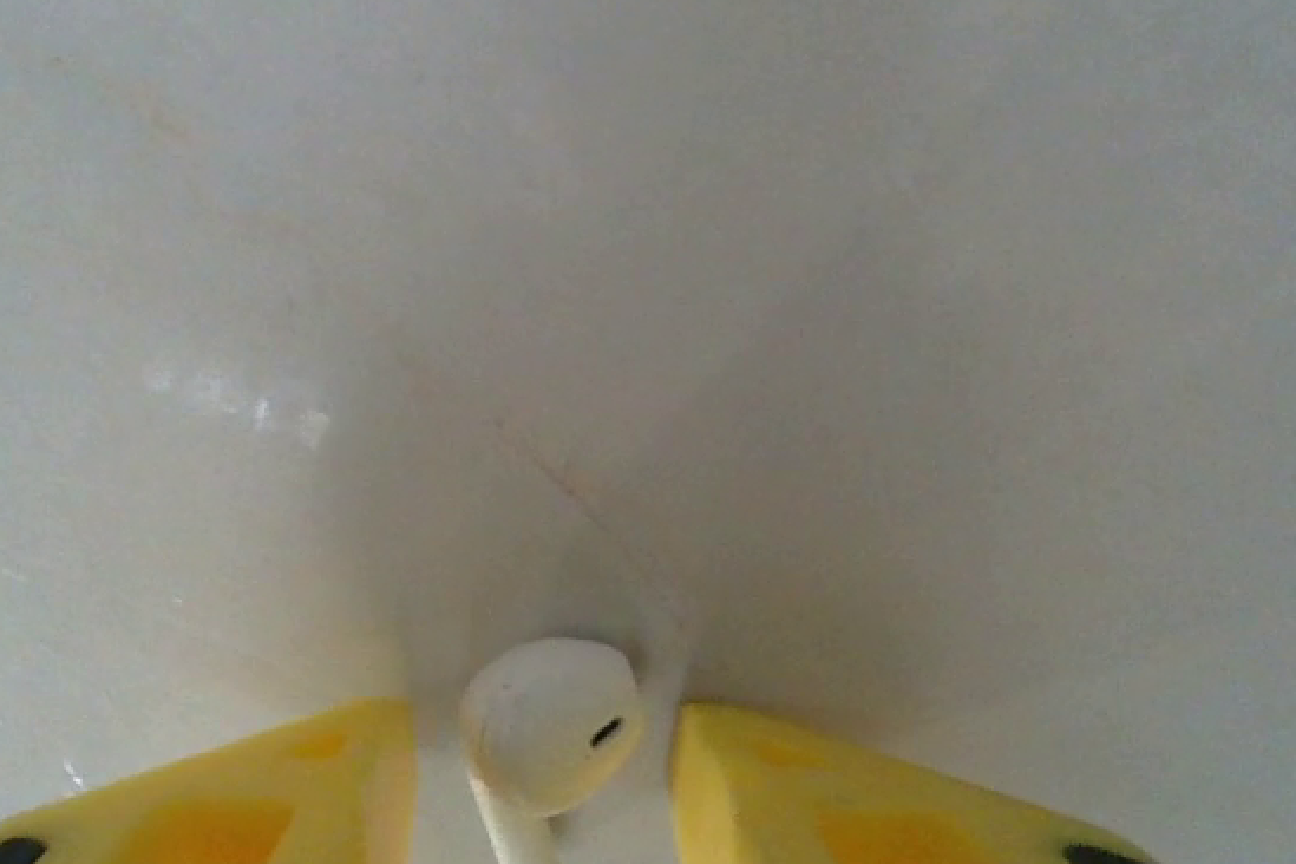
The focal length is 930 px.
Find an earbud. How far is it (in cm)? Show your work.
Position in the image: (546, 721)
Edges: (461, 710), (598, 790)
Span in pixels = sqrt((598 - 461)^2 + (790 - 710)^2) = 159 px
Physical span: about 1.5 cm
Depth = focal length * physical span / span in pixels = 930 * 1.5 / 159 = 8.8 cm
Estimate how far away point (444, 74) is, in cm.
6.9
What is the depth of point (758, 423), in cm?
7.6
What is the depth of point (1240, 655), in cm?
7.8
